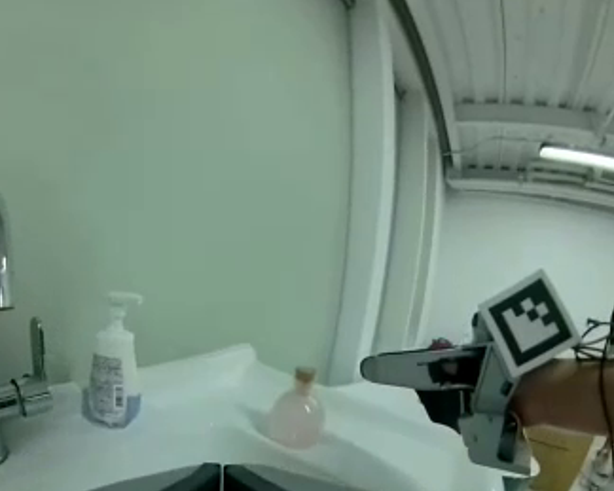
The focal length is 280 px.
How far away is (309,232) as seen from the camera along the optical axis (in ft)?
3.67

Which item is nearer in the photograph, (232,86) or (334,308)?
(232,86)

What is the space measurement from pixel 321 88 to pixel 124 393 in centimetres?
130.6

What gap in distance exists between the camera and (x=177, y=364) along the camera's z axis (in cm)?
42.5

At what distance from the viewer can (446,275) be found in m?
4.22

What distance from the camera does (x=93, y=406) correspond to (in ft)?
0.77

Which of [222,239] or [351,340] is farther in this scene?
[351,340]

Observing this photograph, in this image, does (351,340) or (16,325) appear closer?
(16,325)

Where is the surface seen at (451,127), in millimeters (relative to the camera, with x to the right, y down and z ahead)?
(1612, -1326, 3234)

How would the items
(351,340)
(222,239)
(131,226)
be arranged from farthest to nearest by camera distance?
(351,340), (222,239), (131,226)

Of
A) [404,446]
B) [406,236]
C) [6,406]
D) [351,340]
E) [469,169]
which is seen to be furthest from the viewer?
[469,169]

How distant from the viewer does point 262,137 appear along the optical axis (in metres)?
0.85

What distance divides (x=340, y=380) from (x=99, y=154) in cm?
137.0

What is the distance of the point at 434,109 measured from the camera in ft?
9.84

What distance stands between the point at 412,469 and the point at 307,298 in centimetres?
82.9

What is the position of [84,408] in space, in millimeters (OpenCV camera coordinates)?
(-276, 197, 246)

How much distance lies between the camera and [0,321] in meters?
0.25

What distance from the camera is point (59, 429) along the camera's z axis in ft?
0.67

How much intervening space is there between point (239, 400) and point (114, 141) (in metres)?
0.52

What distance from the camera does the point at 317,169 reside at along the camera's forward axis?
117.0 cm

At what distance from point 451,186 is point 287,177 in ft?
13.16

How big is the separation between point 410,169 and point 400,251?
2.289 feet

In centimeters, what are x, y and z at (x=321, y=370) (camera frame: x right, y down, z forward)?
(8.9, 58.4, 129.7)
